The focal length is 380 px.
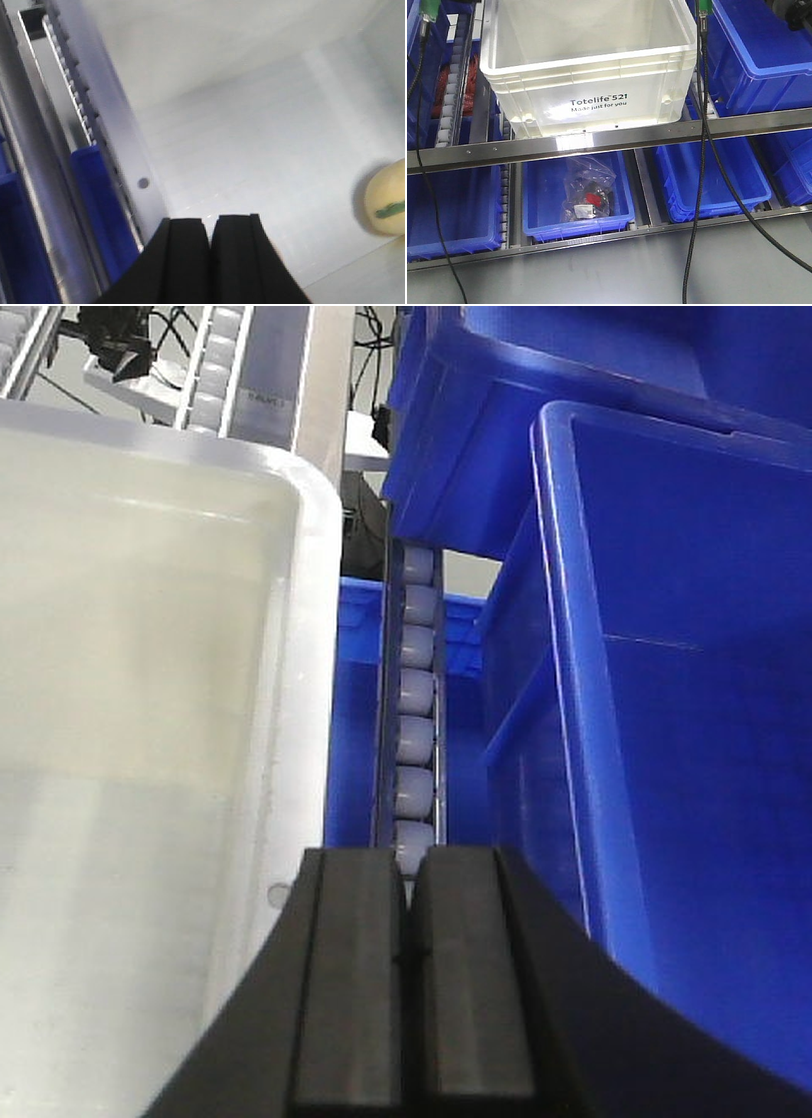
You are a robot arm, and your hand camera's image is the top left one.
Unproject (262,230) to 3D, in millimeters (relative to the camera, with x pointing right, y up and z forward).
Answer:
(16, -22, 105)

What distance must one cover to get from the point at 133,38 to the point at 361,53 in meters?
0.339

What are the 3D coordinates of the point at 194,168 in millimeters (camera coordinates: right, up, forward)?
(-9, -18, 433)

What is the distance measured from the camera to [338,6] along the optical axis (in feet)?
1.371

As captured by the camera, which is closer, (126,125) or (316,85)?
(126,125)

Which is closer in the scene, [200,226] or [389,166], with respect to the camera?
[200,226]

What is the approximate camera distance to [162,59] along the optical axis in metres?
0.364

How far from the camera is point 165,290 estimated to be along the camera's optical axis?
3.29 inches

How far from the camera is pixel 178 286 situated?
3.39 inches

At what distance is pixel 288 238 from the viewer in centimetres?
42.0

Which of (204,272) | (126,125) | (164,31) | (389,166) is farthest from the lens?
(389,166)

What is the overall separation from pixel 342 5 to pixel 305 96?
0.371ft

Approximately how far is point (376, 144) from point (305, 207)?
13.2 centimetres

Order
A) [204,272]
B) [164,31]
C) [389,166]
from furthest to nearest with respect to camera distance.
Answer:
[389,166]
[164,31]
[204,272]

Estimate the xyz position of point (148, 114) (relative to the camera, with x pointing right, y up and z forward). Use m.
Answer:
(-0.063, 0.044, 0.445)

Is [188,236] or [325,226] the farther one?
[325,226]

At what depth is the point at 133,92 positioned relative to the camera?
0.399 m

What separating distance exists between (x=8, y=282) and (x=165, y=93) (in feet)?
0.825

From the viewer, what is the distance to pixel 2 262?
1.271ft

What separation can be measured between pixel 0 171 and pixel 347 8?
0.672 metres

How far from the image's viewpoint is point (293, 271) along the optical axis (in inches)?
15.97

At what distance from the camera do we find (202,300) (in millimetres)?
81

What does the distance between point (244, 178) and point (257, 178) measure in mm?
15
